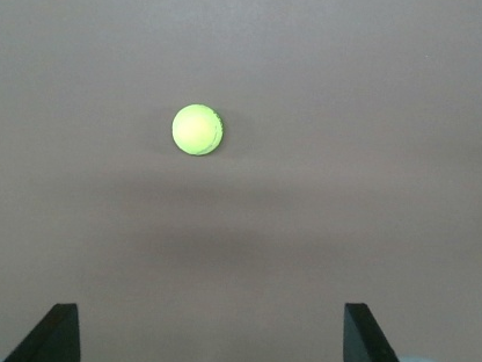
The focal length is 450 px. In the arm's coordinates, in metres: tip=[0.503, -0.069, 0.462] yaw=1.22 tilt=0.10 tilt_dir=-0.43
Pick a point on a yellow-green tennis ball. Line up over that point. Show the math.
Yellow-green tennis ball: at (197, 124)
Going straight down, the gripper lands at: (235, 124)
Gap right in the picture ≈ -0.047 m
Gap up in the picture ≈ 0.008 m
Picture right, in the arm's axes = (cos(yaw), sin(yaw)) = (cos(1.22), sin(1.22)) = (0.344, 0.939)
Picture up, in the arm's axes = (-sin(yaw), cos(yaw)) = (-0.939, 0.344)
Move = gap right * picture right + gap up * picture up = -0.047 * (0.344, 0.939) + 0.008 * (-0.939, 0.344) = (-0.024, -0.041) m
New position = tip + move = (0.503, -0.069) + (-0.024, -0.041) = (0.479, -0.110) m
Length of the move = sqrt((-0.024)^2 + (-0.041)^2) = 0.048 m
Lined up before moving (within 0.02 m)? 0.048 >= 0.02, so no
